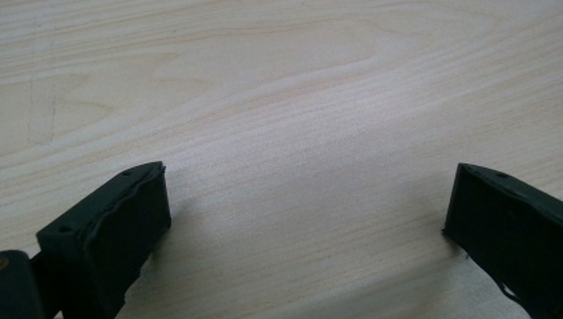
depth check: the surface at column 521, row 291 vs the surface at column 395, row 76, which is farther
Probably the surface at column 395, row 76.
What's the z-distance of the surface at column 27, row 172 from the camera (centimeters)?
It's 13.5 cm away.
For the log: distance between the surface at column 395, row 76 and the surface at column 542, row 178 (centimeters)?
Looks like 8.8 cm.
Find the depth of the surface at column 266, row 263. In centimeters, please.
It's 12.4 cm away.
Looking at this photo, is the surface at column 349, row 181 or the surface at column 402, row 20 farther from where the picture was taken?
The surface at column 402, row 20 is the farther one.
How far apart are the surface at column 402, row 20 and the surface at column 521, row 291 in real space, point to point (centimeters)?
Looks like 16.0 cm.
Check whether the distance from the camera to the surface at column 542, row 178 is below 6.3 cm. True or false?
False
